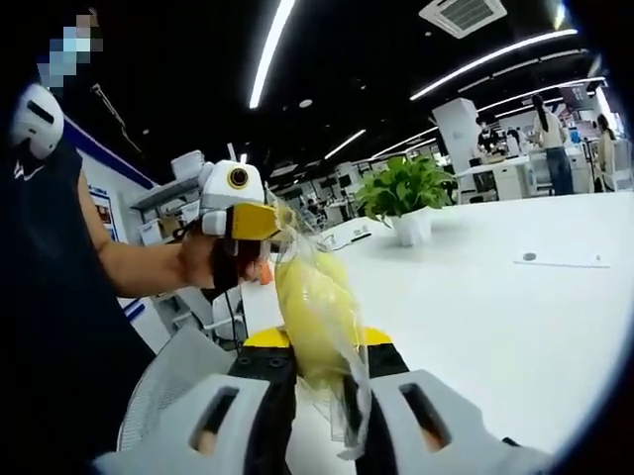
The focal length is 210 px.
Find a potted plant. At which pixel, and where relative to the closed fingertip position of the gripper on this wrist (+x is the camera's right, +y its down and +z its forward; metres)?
(404, 197), offset (0.277, -0.180, 0.525)

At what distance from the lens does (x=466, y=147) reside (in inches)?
146.53

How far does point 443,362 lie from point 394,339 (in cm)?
10.9

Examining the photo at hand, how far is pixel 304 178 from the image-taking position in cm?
596.4

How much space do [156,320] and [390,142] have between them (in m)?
6.385

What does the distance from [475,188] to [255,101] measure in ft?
13.871

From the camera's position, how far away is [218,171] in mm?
217

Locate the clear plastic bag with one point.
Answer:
(322, 327)

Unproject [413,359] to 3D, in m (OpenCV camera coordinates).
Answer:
(0.146, 0.193, 0.255)

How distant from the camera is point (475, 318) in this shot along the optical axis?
0.870 feet

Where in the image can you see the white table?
(515, 317)

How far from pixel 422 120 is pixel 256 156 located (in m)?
4.629

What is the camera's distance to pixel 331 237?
136.5 centimetres

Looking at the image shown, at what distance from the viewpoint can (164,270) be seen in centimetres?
24.6

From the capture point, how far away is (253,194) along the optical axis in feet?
0.769

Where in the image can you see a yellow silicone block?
[309, 312]

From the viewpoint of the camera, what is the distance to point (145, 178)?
2577mm

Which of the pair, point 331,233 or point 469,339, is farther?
point 331,233

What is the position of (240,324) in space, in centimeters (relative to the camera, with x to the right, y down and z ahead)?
(-44.9, 51.5, 105.8)

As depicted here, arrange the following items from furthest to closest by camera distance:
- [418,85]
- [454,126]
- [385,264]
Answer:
[454,126]
[418,85]
[385,264]

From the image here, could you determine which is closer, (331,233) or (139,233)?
(331,233)
